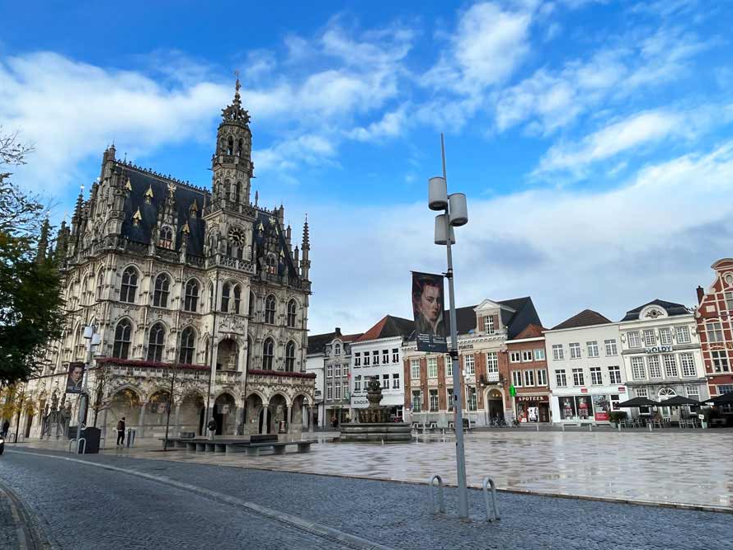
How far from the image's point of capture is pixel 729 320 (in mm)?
46731

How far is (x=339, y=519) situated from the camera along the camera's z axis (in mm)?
9168

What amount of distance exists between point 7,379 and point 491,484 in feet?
39.1

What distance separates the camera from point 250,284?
4995 centimetres

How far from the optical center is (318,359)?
74.8 meters

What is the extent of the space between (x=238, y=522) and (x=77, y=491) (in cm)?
677

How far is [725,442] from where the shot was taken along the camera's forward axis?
80.4 feet

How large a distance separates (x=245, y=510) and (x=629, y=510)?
749cm

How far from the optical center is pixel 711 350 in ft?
154

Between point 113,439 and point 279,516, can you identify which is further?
point 113,439

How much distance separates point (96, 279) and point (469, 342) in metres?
39.8

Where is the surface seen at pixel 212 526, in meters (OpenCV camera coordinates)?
(-2.69, 4.39, 8.88)

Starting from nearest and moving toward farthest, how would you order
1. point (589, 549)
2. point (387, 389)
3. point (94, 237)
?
1. point (589, 549)
2. point (94, 237)
3. point (387, 389)

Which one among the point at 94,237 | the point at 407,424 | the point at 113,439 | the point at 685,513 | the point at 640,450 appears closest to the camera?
the point at 685,513

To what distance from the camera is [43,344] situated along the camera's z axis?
1256 cm

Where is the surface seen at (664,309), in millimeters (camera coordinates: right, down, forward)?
(29304, 3421, 49677)

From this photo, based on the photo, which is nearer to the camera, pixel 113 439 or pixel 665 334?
pixel 113 439

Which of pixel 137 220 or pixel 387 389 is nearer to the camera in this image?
pixel 137 220

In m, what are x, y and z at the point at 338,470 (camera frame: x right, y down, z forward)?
(-0.94, 6.52, 16.93)

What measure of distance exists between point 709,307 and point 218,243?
4696cm

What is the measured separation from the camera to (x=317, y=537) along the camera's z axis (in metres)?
8.12

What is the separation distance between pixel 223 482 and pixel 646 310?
48.5 metres

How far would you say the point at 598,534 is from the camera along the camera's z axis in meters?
7.78
